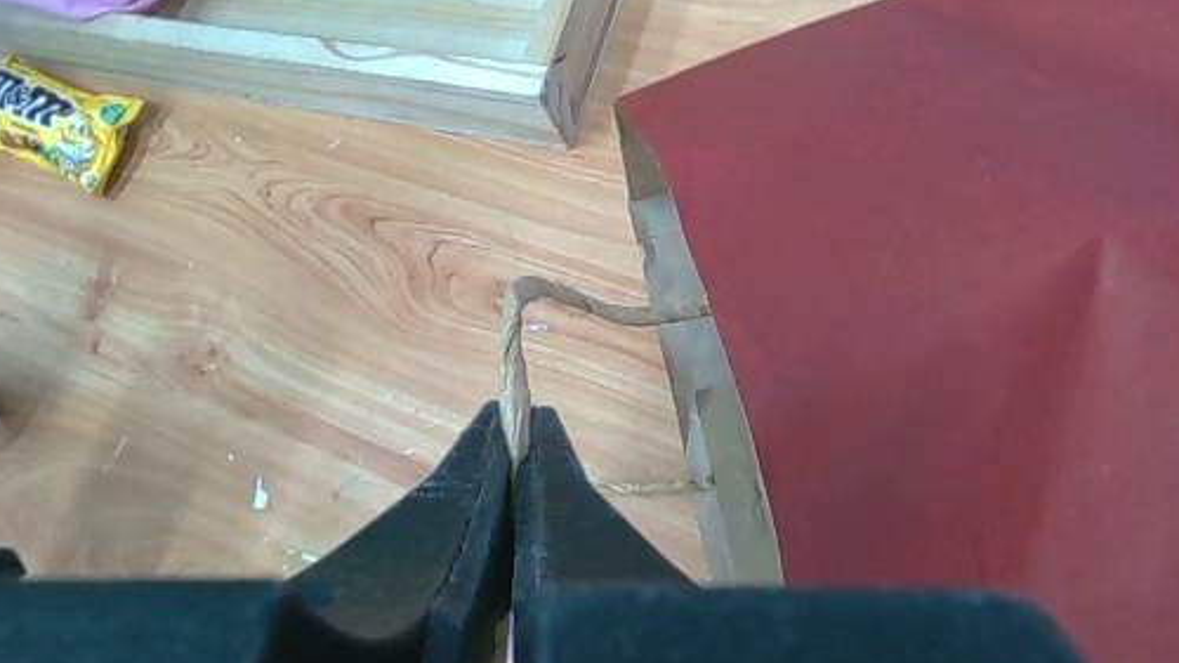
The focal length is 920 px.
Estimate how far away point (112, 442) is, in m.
0.482
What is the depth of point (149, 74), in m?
0.542
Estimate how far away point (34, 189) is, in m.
0.558
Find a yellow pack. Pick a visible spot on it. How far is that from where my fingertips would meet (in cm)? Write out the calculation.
Where the fingertips would meet: at (519, 429), depth: about 14.9 cm
Yellow pack: at (64, 130), depth: about 53.6 cm
Ahead = object depth - fingertip depth = 53.6 - 14.9 = 38.7 cm
Right of the fingertips: about -28.5 cm
Down from the fingertips: about -12.4 cm
Straight-line distance = sqrt(ahead^2 + right^2 + down^2) = sqrt(38.7^2 + (-28.5)^2 + (-12.4)^2) = 49.6 cm
